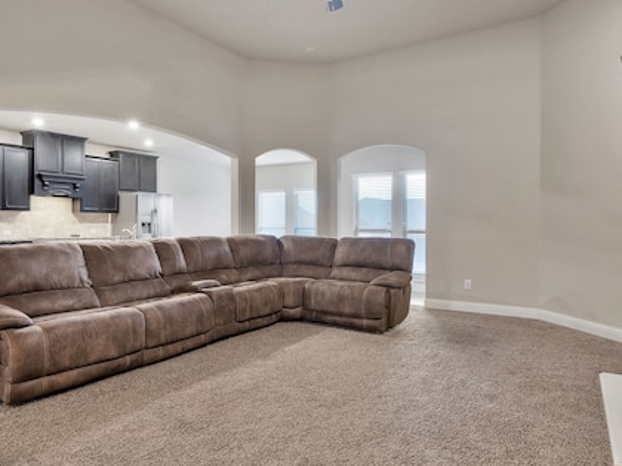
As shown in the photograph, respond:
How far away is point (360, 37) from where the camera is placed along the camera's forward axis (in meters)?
5.72

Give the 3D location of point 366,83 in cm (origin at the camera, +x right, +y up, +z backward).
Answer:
(78, 215, -639)

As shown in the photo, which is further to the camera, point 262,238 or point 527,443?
point 262,238

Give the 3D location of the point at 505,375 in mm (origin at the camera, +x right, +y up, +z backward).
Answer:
(1409, -1034, -3421)

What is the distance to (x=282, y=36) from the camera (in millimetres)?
5619

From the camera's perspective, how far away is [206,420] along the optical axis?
2.50 meters

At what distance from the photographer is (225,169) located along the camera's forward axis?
10792 mm

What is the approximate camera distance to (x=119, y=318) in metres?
3.15

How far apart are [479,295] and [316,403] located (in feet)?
11.7

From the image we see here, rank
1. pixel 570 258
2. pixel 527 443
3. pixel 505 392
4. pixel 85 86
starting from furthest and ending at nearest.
pixel 570 258 → pixel 85 86 → pixel 505 392 → pixel 527 443

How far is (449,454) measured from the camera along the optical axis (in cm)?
224

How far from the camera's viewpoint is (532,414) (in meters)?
2.74

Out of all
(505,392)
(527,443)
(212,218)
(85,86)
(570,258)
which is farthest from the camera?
(212,218)

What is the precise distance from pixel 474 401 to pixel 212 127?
14.8 ft

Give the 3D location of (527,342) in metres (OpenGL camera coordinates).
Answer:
(1.99, -1.00, -4.33)

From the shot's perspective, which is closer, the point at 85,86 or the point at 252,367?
the point at 252,367

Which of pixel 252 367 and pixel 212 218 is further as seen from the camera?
pixel 212 218

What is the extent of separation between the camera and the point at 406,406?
2804mm

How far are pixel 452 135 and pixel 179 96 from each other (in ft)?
11.4

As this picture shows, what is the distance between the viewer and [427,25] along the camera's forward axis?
542cm

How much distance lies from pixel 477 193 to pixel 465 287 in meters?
1.19

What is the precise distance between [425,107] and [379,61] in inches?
38.0

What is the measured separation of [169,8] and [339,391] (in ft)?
14.3
